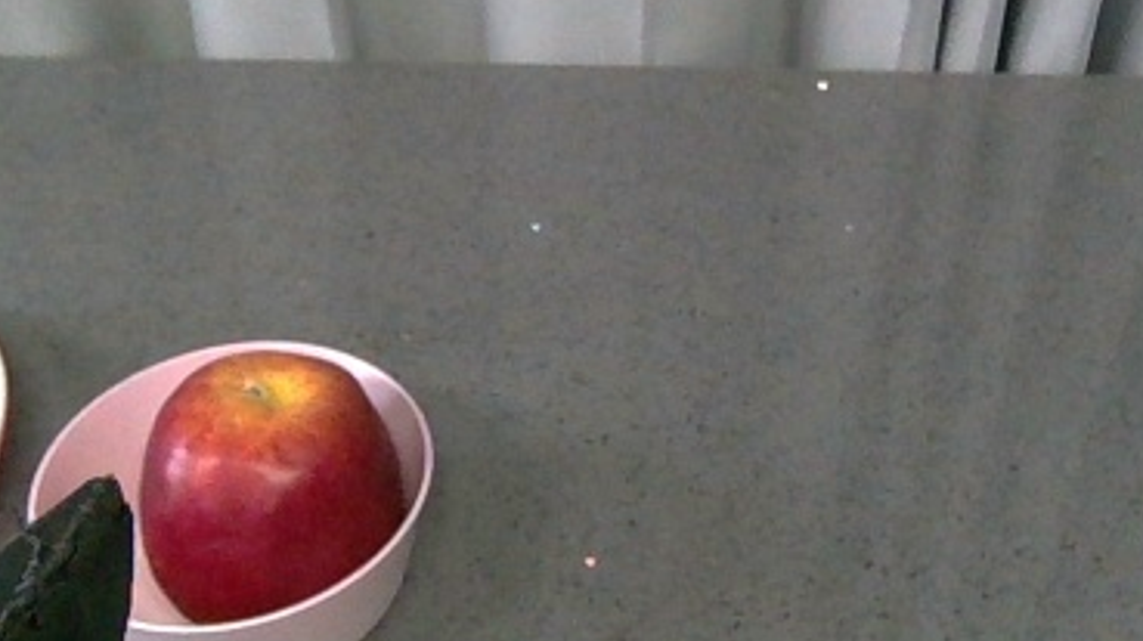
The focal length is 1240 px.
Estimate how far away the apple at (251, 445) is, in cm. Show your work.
True span ≈ 7.6 cm
Edges: (222, 357), (303, 598)
Span in pixels = √((303 − 222)² + (598 − 357)²) = 254 px
Distance = focal length × true span ÷ span in pixels = 1240 × 7.6 ÷ 254 = 37.1 cm
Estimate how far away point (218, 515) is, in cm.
34.7
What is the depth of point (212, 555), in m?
0.350
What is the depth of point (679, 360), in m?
0.495
